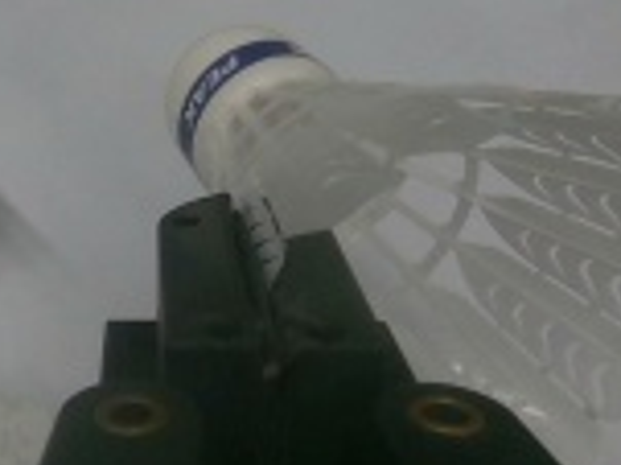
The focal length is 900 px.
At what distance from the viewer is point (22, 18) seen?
0.28m

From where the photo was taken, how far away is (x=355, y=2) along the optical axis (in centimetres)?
32.2

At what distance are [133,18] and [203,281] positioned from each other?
0.23 meters

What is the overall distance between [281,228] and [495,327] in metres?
0.04

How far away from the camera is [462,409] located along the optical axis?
7.6 centimetres

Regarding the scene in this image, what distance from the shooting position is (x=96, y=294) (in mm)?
249

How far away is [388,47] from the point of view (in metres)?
0.32

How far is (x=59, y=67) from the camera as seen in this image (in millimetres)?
279

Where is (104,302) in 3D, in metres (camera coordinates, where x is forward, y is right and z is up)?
(0.249, -0.059, -0.020)

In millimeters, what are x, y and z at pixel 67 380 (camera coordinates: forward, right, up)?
(236, -66, -40)

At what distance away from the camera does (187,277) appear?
0.297 feet

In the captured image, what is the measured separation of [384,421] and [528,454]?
0.01 m

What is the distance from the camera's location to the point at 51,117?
0.27 metres

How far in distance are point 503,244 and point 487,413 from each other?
5.7 centimetres

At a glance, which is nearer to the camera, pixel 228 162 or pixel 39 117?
pixel 228 162

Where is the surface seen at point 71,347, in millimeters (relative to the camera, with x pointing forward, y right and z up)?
(240, -66, -32)

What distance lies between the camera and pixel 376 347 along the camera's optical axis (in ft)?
0.27

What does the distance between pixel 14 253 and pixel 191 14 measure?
0.349 ft

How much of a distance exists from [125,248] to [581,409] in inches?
6.07
